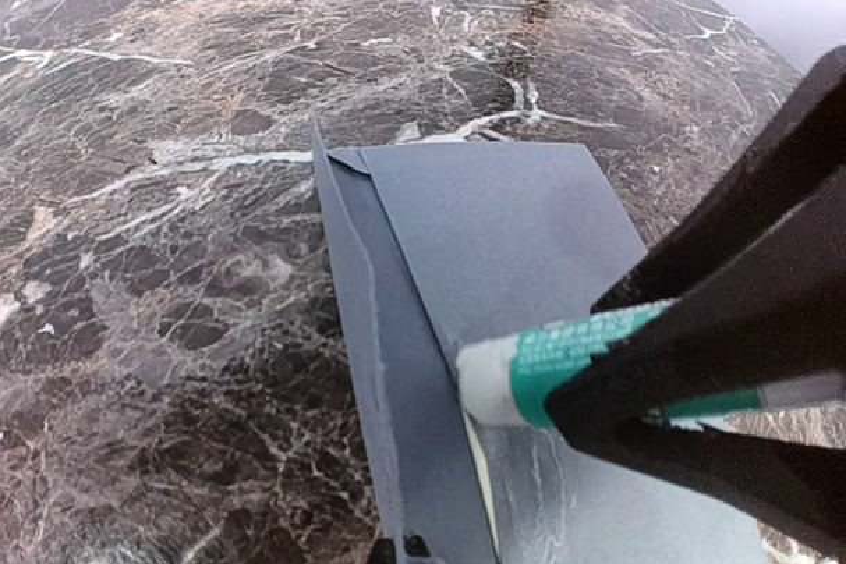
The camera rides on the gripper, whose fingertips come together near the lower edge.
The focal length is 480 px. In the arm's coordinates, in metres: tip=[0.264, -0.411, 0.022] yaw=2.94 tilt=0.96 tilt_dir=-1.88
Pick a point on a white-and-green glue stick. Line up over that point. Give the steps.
White-and-green glue stick: at (509, 373)
Spot straight below the gripper: (393, 556)
Gap right in the picture ≈ 0.022 m
Gap up in the picture ≈ 0.037 m
Picture right, in the arm's axes = (cos(yaw), sin(yaw)) = (cos(2.94), sin(2.94)) = (-0.980, 0.200)
Picture up, in the arm's axes = (-sin(yaw), cos(yaw)) = (-0.200, -0.980)
Move = gap right × picture right + gap up × picture up = 0.022 × (-0.980, 0.200) + 0.037 × (-0.200, -0.980) = (-0.029, -0.032) m
New position = tip + move = (0.264, -0.411) + (-0.029, -0.032) = (0.235, -0.443) m
Length of the move = √((-0.029)² + (-0.032)²) = 0.043 m
Lined up to begin with (within 0.02 m)? 0.043 ≥ 0.02, so no
